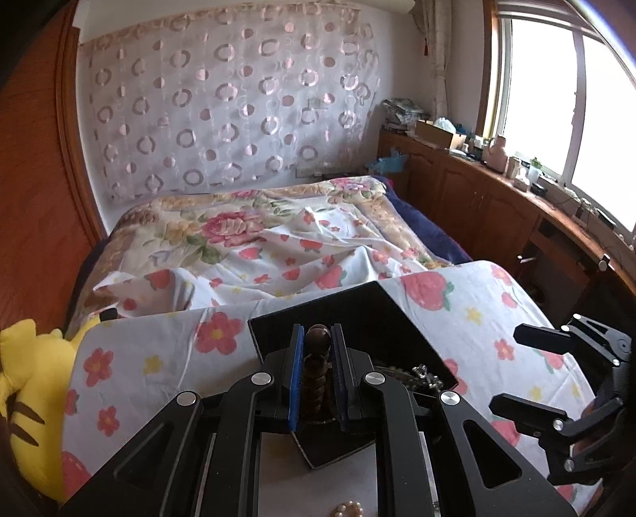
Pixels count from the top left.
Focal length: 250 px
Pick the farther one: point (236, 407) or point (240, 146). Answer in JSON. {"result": "point (240, 146)"}
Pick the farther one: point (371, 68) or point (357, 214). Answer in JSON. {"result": "point (371, 68)"}
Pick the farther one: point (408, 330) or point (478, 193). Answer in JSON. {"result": "point (478, 193)"}
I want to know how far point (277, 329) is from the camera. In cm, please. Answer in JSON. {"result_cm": 20.2}
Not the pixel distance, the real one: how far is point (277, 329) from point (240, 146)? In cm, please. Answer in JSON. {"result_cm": 179.6}
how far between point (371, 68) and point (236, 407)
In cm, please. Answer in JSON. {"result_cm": 221.4}
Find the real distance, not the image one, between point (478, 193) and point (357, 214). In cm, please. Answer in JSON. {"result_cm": 80.5}
